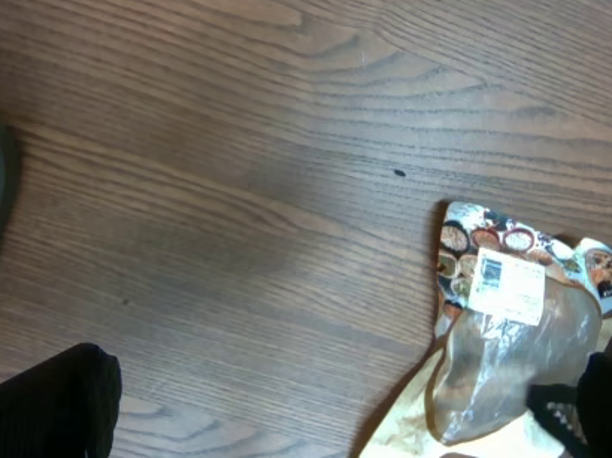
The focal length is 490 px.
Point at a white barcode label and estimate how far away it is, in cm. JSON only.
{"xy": [509, 279], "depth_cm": 34.6}
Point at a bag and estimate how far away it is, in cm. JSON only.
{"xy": [508, 336], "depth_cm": 34.7}
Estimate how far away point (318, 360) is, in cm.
34.7
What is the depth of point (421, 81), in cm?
32.9
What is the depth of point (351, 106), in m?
0.327
